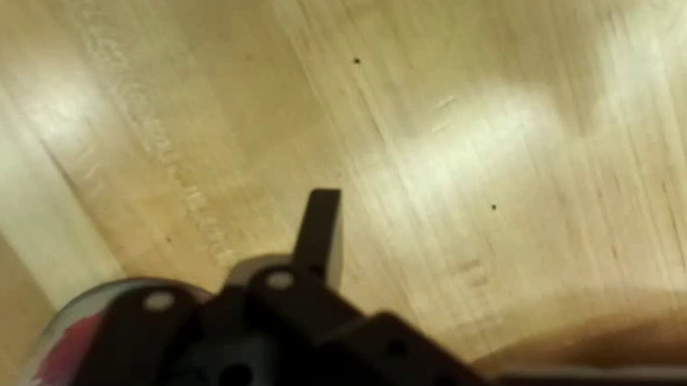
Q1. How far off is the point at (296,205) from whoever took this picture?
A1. 20.5 cm

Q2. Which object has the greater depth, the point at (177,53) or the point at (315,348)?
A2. the point at (177,53)

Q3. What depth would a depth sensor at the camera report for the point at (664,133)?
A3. 18.9 cm

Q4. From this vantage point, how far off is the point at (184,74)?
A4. 18.7 cm

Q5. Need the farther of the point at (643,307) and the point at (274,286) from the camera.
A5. the point at (643,307)

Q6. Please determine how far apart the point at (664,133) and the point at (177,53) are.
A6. 14.4 cm

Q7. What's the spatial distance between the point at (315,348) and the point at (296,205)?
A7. 10.8 cm

